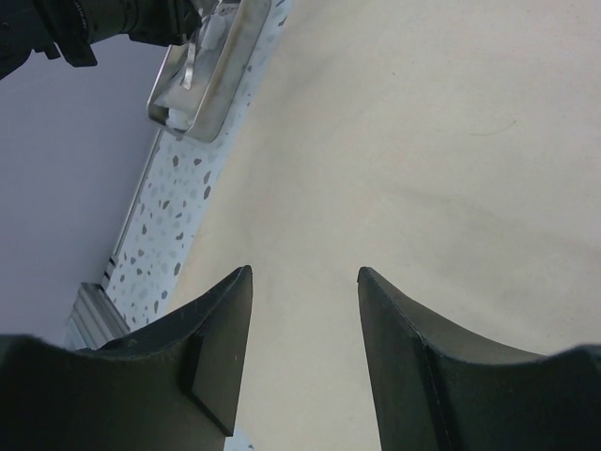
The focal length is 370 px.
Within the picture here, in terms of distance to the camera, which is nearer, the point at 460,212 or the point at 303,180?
the point at 460,212

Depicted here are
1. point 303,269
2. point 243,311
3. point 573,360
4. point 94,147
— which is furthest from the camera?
point 94,147

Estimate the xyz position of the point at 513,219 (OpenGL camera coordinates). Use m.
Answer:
(0.148, 0.009, -0.265)

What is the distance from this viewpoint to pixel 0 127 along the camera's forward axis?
0.545 meters

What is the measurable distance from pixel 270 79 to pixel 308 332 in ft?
1.022

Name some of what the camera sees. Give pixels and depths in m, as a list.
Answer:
- cloth (423, 142): 0.319 m
- tray (229, 70): 0.500 m

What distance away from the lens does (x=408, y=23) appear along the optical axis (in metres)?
0.350

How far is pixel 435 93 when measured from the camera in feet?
1.050

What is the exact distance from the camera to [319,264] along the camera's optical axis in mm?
366

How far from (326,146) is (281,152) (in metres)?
0.065

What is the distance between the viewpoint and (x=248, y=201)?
450mm

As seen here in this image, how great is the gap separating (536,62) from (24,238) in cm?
75.4

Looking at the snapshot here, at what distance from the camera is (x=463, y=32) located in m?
0.312

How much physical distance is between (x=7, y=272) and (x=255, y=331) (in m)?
0.510

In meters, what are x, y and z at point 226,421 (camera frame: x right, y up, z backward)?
(-0.023, -0.053, -0.102)

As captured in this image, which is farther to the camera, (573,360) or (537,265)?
(537,265)

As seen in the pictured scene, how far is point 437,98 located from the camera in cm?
31.8

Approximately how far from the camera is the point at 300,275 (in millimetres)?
379
